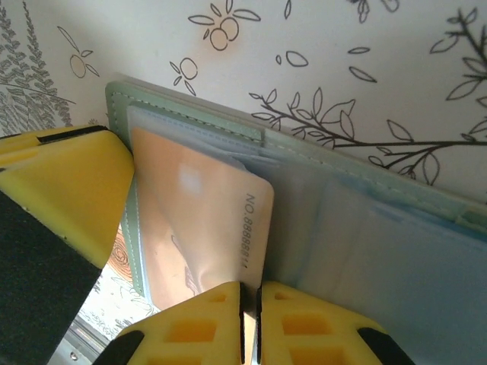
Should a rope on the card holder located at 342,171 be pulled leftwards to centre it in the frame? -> yes
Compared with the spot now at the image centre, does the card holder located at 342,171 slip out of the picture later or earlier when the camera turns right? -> later
